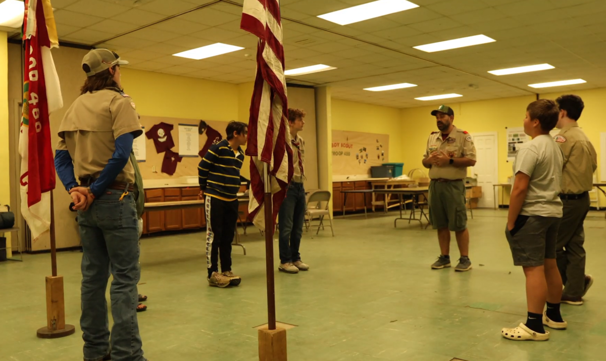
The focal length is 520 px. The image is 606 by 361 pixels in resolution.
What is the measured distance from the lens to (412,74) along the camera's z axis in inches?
439

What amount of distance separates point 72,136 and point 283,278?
10.1ft

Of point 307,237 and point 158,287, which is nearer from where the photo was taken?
point 158,287

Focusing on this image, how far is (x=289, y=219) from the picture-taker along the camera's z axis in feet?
18.2

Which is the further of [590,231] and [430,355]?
[590,231]

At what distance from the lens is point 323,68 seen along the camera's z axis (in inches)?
406

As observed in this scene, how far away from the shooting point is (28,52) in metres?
3.40

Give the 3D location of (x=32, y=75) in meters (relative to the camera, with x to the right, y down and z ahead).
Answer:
(-1.74, -0.67, 3.34)

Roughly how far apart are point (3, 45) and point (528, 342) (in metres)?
7.39

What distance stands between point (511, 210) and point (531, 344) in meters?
0.81

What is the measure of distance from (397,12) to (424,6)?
15.4 inches

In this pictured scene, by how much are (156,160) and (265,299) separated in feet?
21.6

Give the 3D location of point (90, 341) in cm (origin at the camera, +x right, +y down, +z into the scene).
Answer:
(-110, 83, 270)

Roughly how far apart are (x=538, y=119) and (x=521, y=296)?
1801 mm

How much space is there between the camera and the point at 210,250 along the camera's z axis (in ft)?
16.4

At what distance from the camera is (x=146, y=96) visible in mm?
10023

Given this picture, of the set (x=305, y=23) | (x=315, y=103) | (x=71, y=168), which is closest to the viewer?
(x=71, y=168)

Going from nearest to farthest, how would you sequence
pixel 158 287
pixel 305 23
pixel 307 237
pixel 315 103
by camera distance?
pixel 158 287 < pixel 305 23 < pixel 307 237 < pixel 315 103

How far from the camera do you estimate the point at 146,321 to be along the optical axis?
3.81 meters

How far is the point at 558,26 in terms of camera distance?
7.53m

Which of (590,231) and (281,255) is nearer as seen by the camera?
(281,255)

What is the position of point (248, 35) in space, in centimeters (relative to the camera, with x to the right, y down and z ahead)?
(-81, -213, 767)

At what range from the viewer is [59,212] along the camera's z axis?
7914 mm
